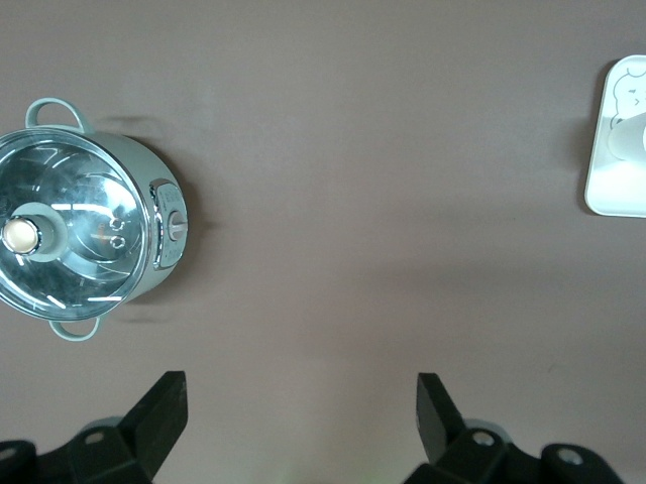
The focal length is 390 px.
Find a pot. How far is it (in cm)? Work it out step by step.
Pixel: (95, 222)
Endpoints: (20, 310), (127, 138)
Size in pixels = sqrt((127 - 20)**2 + (310 - 138)**2) = 203 px
Physical size ~ 26.0 cm
Depth = focal length * physical size / size in pixels = 390 * 26.0 / 203 = 50.0 cm
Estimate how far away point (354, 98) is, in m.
0.563
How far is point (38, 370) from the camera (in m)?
0.662
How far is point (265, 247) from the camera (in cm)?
60.9
